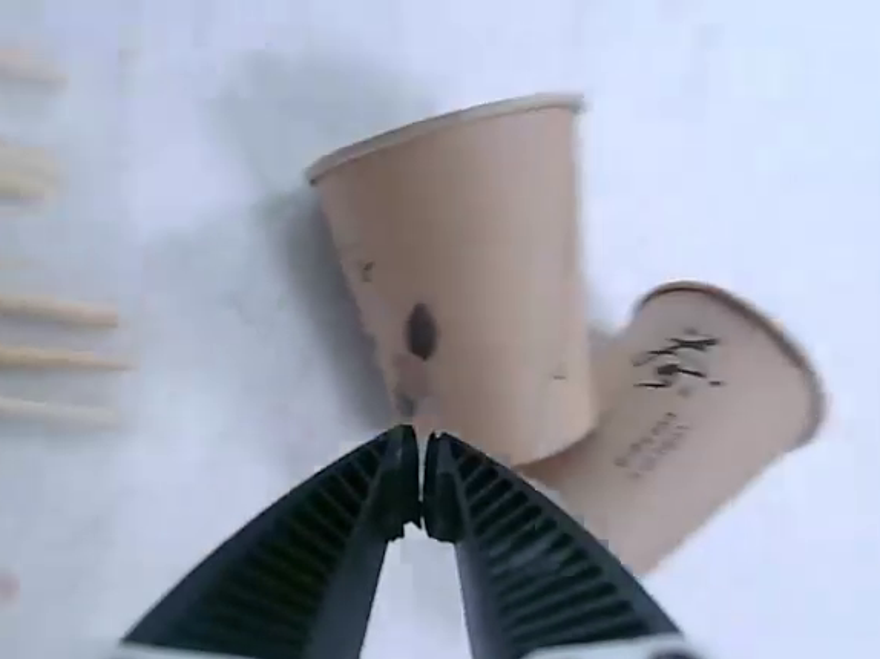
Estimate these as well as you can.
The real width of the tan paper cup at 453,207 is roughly 0.059 meters.
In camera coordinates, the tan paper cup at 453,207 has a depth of 0.164 meters.
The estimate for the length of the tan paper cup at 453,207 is 0.088 meters.
